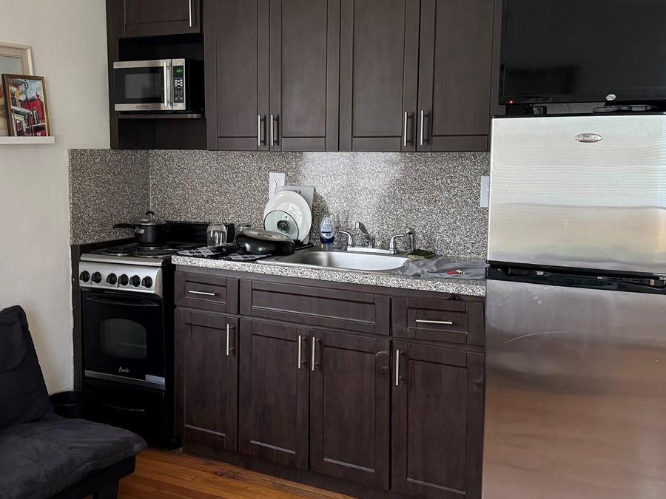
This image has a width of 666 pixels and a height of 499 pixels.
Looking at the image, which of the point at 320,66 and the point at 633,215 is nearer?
the point at 633,215

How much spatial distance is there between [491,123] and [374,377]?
115cm

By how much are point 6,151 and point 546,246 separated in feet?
8.00

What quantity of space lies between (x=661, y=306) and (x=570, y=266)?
315mm

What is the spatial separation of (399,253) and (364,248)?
0.19 metres

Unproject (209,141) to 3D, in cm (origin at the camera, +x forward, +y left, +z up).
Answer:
(408, 63, 55)

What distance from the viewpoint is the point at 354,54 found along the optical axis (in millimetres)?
3660

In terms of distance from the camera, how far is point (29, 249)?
3.89 metres

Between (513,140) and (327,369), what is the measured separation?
4.17 feet

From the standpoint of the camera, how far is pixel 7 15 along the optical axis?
12.1ft

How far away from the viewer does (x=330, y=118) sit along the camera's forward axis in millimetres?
3754

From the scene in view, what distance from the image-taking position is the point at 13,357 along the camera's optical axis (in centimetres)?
348

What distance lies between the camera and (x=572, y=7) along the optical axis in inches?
117

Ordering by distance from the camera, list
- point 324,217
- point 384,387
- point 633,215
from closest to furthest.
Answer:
point 633,215
point 384,387
point 324,217

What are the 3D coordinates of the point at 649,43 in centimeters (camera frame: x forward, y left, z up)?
(286, -105, 69)

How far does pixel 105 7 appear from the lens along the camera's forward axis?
425 centimetres

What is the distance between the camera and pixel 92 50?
4181 mm

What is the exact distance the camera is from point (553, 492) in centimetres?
307

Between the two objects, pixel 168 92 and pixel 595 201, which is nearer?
pixel 595 201

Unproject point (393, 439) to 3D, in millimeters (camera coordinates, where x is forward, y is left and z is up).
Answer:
(3477, -247, -798)

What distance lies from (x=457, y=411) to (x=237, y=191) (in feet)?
5.85

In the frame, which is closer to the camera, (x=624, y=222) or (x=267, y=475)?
(x=624, y=222)

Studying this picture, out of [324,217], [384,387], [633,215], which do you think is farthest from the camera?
[324,217]
